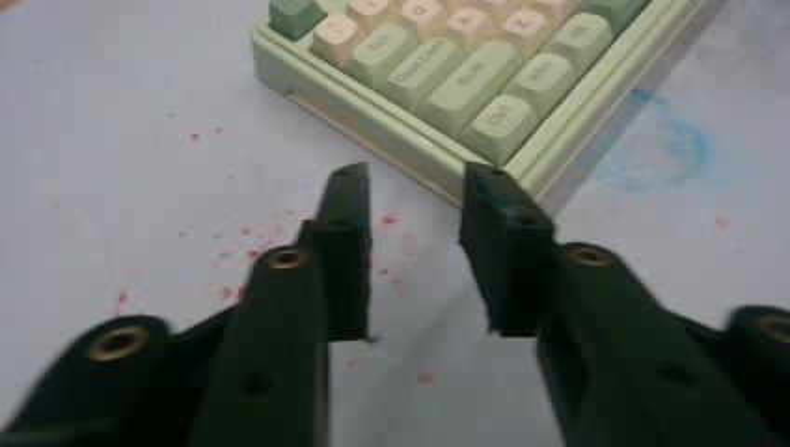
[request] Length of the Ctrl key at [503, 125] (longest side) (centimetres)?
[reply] 2.2 cm
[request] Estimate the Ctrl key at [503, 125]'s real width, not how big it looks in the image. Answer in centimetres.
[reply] 1.6 cm
